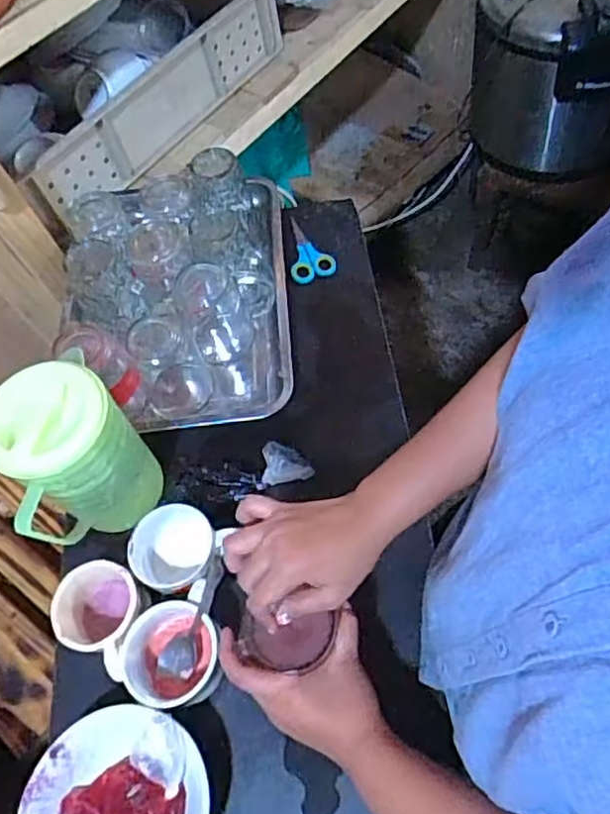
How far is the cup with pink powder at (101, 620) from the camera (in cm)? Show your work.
Endpoints: (115, 562), (116, 682)
True span: about 11.5 cm
Span in pixels = sqrt((116 - 115)^2 + (682 - 562)^2) = 120 px
Focal length: about 640 px
Distance = focal length * true span / span in pixels = 640 * 11.5 / 120 = 61.3 cm
